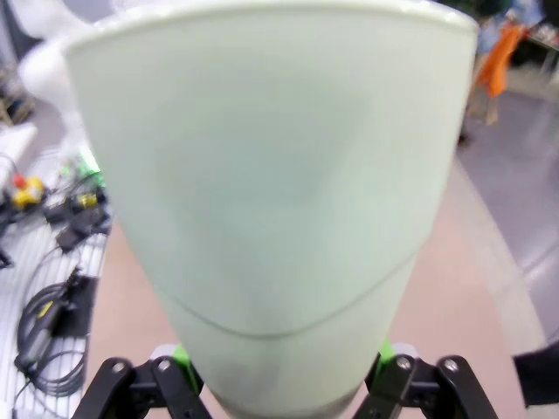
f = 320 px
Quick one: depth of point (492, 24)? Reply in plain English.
Point (492, 24) lies at roughly 1339 millimetres from the camera.
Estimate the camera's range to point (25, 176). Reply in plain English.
The image puts point (25, 176) at a depth of 784 millimetres.
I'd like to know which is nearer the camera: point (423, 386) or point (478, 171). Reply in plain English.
Comparing how far point (423, 386) and point (478, 171) are from the camera, the nearer is point (423, 386).
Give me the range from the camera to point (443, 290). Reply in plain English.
From the lens, point (443, 290) is about 417 millimetres away.
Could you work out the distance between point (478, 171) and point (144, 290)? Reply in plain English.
The estimated distance from point (144, 290) to point (478, 171) is 2169 millimetres.
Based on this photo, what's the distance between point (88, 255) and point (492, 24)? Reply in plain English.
A string stretched from point (88, 255) to point (492, 24) would measure 2250 millimetres.
